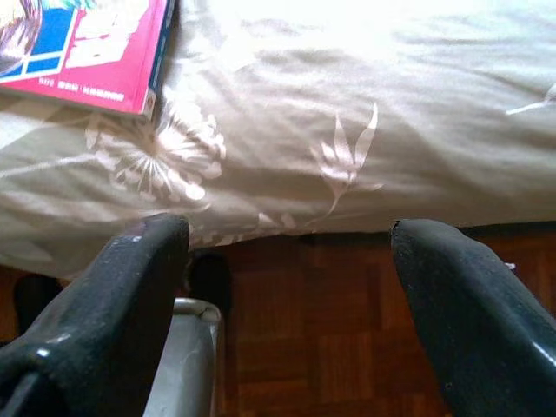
Along the camera's viewing axis, the sheet @ (365, 60) is 23.3 cm out.
Along the camera's viewing axis, the spot at pixel (254, 149) is 23.1 cm out.
Along the camera's viewing axis, the spot at pixel (364, 190) is 25.8 cm out.
Along the camera's viewing axis, the spot at pixel (299, 55) is 23.0 cm out.
Along the camera's viewing axis, the spot at pixel (161, 208) is 24.2 cm out.
